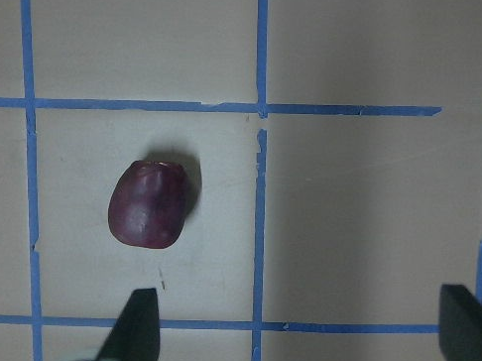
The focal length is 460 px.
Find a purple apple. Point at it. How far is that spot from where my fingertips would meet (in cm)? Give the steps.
Where the fingertips would meet: pixel (296, 295), depth ≈ 16.0 cm
Purple apple: pixel (149, 202), depth ≈ 42.6 cm
Forward = object depth − fingertip depth = 42.6 − 16.0 = 26.6 cm
Right of the fingertips ≈ -11.5 cm
Down from the fingertips ≈ 0.9 cm
Straight-line distance = √(forward² + right² + down²) = √(26.6² + (-11.5)² + 0.9²) = 29.0 cm
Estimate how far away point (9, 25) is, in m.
0.46
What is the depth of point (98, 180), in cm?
48.3
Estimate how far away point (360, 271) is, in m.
0.49
